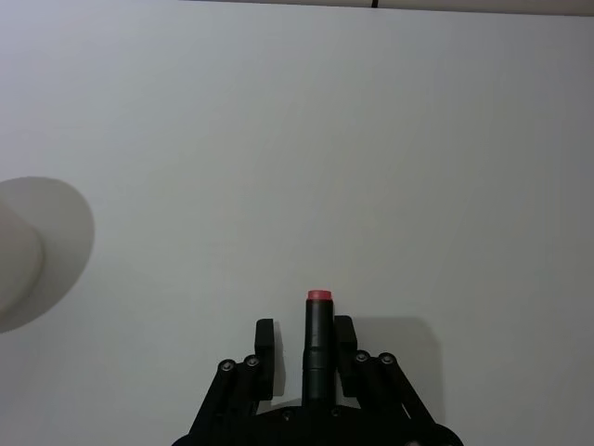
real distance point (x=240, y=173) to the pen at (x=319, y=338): 111mm
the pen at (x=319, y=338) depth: 165mm
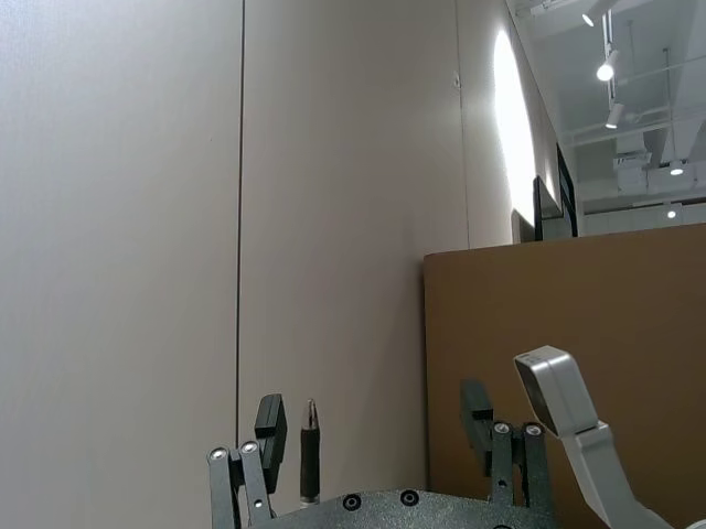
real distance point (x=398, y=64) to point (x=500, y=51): 1206mm
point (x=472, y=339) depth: 943mm
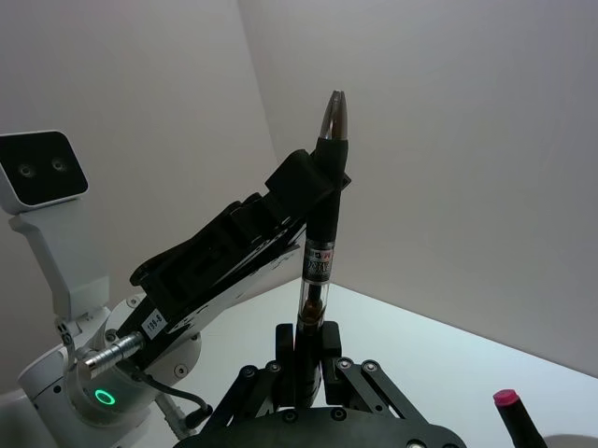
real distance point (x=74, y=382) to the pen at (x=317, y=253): 190mm
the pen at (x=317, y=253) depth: 139mm
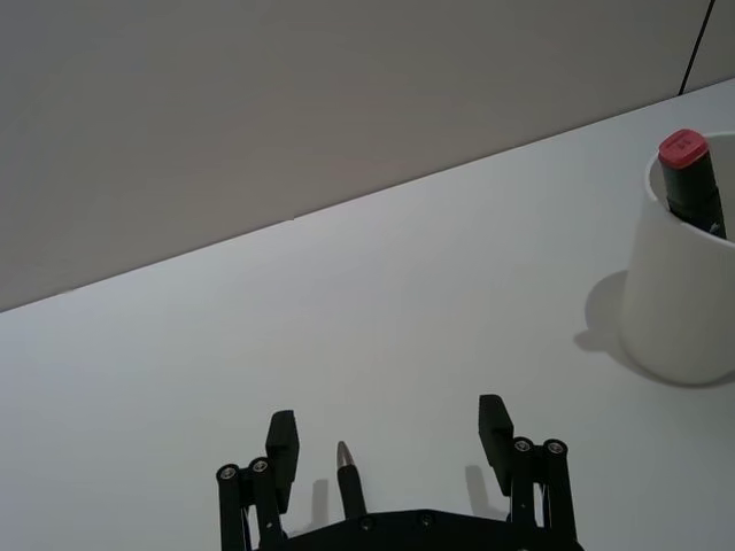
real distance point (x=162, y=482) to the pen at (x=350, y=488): 107mm
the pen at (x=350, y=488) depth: 229mm
